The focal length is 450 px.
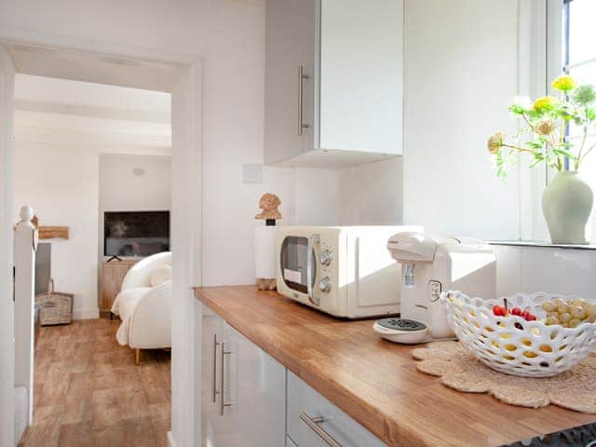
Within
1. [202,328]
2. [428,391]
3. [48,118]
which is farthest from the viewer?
[48,118]

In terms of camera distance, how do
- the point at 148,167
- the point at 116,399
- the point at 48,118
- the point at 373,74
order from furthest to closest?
the point at 148,167 > the point at 48,118 > the point at 116,399 > the point at 373,74

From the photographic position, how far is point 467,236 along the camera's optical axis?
6.18 ft

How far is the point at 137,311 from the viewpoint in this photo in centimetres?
382

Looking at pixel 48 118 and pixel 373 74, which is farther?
pixel 48 118

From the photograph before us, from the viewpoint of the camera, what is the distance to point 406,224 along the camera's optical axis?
1764 millimetres

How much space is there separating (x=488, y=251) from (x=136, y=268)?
4.56m

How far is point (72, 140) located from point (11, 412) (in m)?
4.62

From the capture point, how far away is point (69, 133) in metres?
5.68

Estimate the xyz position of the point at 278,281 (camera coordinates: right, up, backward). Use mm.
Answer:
(-75, -230, -1796)

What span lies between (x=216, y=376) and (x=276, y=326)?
569 mm

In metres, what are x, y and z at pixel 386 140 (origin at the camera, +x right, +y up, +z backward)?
(0.34, 0.32, -1.74)

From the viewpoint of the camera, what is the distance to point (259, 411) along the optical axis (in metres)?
1.30

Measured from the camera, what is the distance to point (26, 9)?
1747mm

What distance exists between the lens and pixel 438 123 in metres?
1.83

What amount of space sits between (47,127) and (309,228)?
502 centimetres

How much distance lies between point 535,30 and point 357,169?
94cm

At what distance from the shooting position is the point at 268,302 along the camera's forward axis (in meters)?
1.70

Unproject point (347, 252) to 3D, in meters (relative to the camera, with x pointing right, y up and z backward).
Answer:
(0.16, -0.09, -1.42)

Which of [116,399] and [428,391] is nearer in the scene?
[428,391]

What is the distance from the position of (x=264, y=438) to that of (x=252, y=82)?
1.53 m

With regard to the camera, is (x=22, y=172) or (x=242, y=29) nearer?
(x=242, y=29)

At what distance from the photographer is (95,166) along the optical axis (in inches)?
242
